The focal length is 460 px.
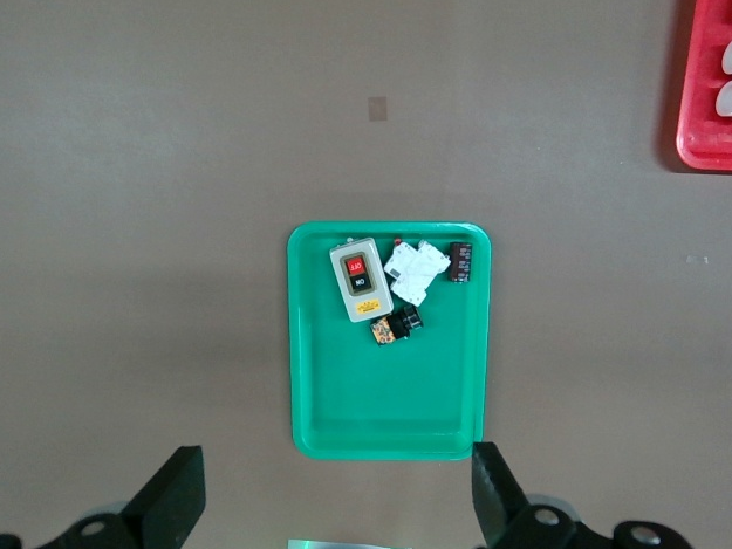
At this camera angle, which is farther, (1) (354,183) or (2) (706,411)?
(2) (706,411)

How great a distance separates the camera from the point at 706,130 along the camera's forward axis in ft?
1.912

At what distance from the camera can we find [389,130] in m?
0.589

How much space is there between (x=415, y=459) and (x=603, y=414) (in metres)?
0.281

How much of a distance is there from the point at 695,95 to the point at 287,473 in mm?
756

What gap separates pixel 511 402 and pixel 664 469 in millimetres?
257

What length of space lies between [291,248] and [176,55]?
28.5 centimetres

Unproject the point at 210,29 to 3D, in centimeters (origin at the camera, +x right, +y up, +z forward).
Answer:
(-19.6, 30.9, 57.3)

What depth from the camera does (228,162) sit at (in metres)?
0.599

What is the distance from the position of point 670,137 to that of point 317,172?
46.2 centimetres

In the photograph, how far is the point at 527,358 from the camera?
2.087 ft

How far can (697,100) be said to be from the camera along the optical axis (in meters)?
0.574

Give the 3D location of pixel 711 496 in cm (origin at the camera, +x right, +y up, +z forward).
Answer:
(51.6, -33.2, 66.5)

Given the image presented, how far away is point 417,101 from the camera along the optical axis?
1.912 ft

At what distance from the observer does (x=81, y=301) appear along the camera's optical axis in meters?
0.634

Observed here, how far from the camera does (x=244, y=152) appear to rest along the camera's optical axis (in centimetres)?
59.7

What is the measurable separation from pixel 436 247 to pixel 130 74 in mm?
453

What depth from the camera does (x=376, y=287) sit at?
0.573m

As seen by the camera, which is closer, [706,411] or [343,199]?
[343,199]

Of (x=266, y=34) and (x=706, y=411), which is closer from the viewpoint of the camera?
(x=266, y=34)

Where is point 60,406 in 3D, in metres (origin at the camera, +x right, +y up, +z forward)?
(-0.449, -0.194, 0.660)
